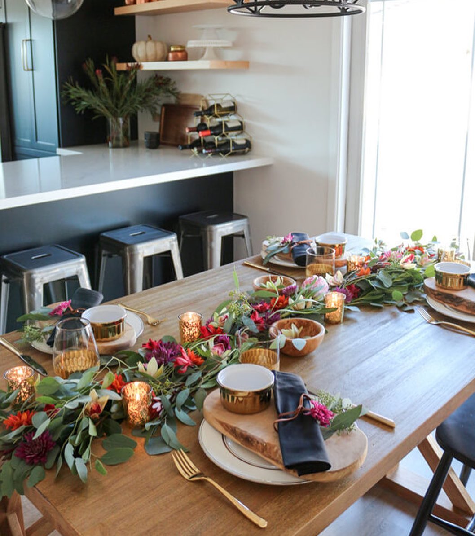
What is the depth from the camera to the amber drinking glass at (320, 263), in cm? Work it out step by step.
Opposite edges: (320, 245), (320, 275)
Physical span parallel to the image plane ~ 9.5 cm
Span in the image = 275 - 245 = 30 px
Focal length ~ 620 px
Depth = focal length * physical span / span in the image = 620 * 9.5 / 30 = 196.3 cm
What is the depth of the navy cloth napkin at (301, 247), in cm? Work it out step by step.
Opposite edges: (301, 232), (300, 267)
Physical span parallel to the image plane ~ 11.9 cm
Span in the image = sqrt((301 - 300)**2 + (267 - 232)**2) = 35 px
Depth = focal length * physical span / span in the image = 620 * 11.9 / 35 = 210.8 cm
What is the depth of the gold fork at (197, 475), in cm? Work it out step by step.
Opposite edges: (172, 452), (262, 529)
Physical span parallel to the image plane ~ 20.5 cm
Span in the image = sqrt((262 - 172)**2 + (529 - 452)**2) = 118 px
Depth = focal length * physical span / span in the image = 620 * 20.5 / 118 = 107.7 cm
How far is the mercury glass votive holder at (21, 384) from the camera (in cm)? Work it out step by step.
Opposite edges: (20, 365), (20, 406)
Physical span parallel to the image plane ~ 8.4 cm
Span in the image = 406 - 365 = 41 px
Depth = focal length * physical span / span in the image = 620 * 8.4 / 41 = 127.0 cm
